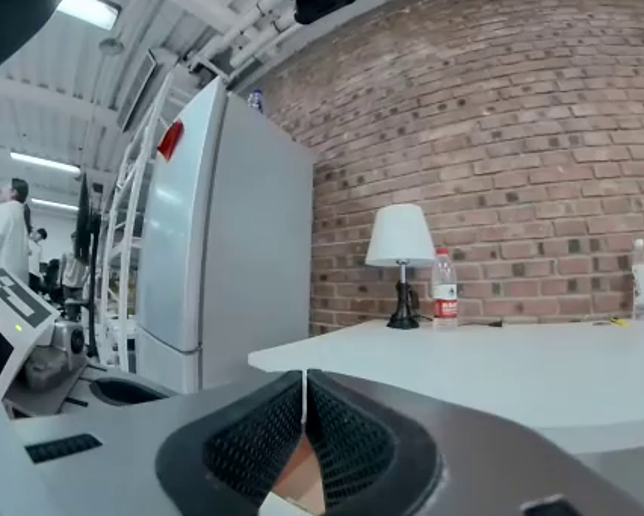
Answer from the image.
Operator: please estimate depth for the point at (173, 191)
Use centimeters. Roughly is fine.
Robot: It's 61 cm away.
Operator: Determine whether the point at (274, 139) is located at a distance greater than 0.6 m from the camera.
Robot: Yes
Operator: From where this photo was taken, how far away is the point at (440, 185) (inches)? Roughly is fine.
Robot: Its depth is about 30 in.
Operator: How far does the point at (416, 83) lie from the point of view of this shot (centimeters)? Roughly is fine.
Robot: The camera is 82 cm from the point at (416, 83).
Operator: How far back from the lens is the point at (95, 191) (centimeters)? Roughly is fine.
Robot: That's 165 cm.
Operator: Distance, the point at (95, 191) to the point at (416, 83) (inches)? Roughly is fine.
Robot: 111 in or so.
